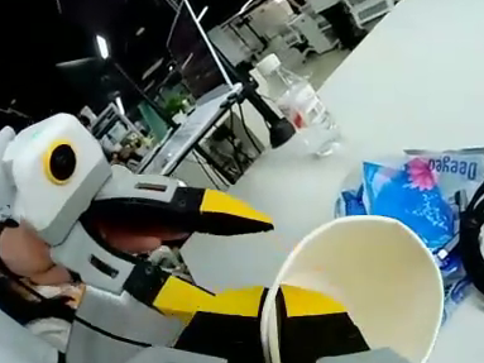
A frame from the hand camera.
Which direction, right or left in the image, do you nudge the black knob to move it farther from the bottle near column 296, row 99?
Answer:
left
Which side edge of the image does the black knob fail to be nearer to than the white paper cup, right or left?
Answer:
right
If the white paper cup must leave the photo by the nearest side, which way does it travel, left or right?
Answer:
right
